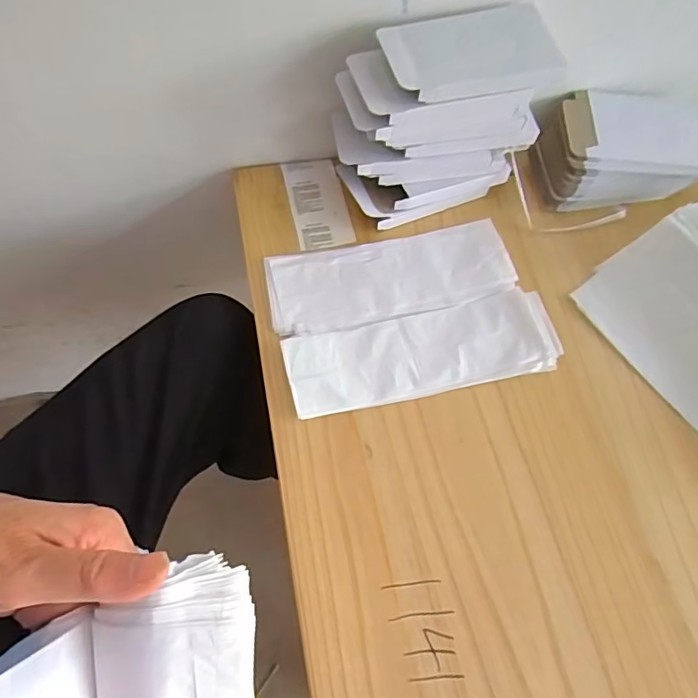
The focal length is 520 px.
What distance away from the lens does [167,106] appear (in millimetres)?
508

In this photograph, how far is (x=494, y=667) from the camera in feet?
1.293

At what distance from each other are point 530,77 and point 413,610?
0.452 m

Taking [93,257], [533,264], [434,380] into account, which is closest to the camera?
[434,380]

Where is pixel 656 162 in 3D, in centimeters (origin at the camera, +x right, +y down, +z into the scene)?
(31.9, -19.3, 55.1)

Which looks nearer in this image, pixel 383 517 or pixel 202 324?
pixel 383 517

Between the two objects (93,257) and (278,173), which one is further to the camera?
(93,257)

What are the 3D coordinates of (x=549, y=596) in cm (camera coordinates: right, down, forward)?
(16.2, 19.9, 42.1)

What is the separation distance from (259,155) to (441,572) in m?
0.456

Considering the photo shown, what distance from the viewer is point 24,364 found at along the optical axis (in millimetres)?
837

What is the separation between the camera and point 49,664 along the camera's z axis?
217 millimetres

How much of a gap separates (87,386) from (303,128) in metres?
0.332

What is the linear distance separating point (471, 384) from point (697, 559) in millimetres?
233

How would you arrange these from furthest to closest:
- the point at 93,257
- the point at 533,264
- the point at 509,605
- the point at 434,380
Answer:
the point at 93,257 → the point at 533,264 → the point at 434,380 → the point at 509,605

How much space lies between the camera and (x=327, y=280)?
53.3cm

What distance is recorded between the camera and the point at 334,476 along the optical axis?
0.452 metres

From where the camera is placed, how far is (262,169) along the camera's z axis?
0.588m

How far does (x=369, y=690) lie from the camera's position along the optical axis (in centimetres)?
38.3

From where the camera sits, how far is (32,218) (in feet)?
1.981

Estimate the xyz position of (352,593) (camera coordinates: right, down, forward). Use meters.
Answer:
(0.003, 0.194, 0.412)

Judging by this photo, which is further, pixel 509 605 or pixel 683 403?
pixel 683 403

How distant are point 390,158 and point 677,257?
0.959 ft

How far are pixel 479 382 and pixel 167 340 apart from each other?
300mm
